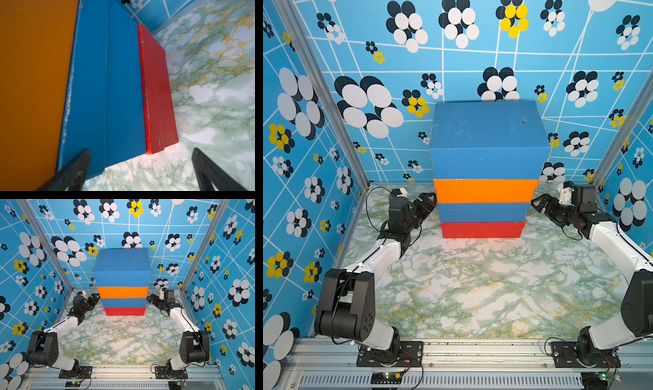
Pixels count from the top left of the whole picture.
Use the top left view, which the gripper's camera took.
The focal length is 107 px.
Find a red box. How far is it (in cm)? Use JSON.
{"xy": [155, 90], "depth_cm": 21.9}
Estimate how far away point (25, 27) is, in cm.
8.8
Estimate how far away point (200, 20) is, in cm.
26.8
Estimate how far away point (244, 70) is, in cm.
19.8
